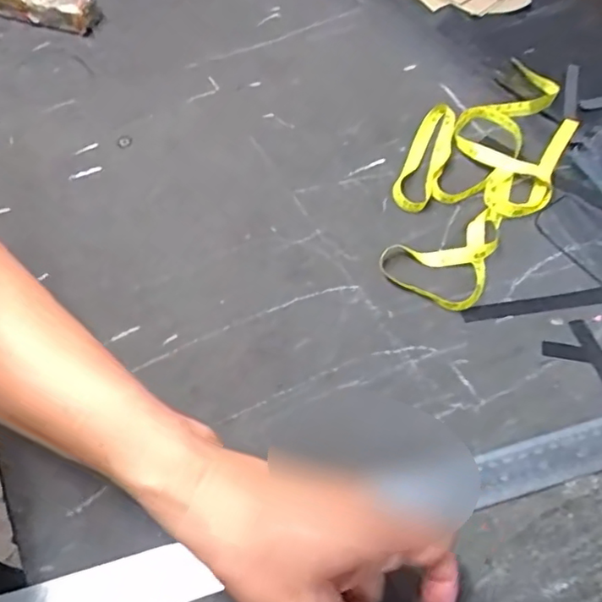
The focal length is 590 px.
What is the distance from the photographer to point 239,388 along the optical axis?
1.291ft

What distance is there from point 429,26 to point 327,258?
12.96 inches

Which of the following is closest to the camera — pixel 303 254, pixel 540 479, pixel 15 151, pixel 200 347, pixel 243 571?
pixel 243 571

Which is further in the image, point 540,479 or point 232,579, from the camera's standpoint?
point 540,479

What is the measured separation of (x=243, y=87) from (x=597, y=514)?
470 millimetres

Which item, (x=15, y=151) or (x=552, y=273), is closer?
(x=552, y=273)

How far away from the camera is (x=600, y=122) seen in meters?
0.540

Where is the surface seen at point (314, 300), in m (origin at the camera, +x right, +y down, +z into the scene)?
(0.010, 0.000, 0.434)

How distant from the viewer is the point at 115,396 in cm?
27.2

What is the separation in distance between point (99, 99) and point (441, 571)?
0.512m

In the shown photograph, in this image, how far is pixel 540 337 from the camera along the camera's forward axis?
414 millimetres

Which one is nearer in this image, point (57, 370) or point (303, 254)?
point (57, 370)

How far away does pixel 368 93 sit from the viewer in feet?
1.849

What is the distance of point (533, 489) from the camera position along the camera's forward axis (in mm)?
352

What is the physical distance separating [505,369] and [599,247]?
0.140 m

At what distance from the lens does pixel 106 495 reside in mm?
349

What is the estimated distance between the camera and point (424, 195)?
47.7 cm

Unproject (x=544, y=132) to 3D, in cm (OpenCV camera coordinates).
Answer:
(21.7, -15.1, 52.7)

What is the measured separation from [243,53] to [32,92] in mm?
214

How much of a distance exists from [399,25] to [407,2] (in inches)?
2.89

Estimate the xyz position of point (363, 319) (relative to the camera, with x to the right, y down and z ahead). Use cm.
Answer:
(4.5, 1.3, 42.4)

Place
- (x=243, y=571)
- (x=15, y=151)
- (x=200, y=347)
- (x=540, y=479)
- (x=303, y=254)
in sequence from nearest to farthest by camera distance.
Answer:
(x=243, y=571) → (x=540, y=479) → (x=200, y=347) → (x=303, y=254) → (x=15, y=151)

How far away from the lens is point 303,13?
66.9 centimetres
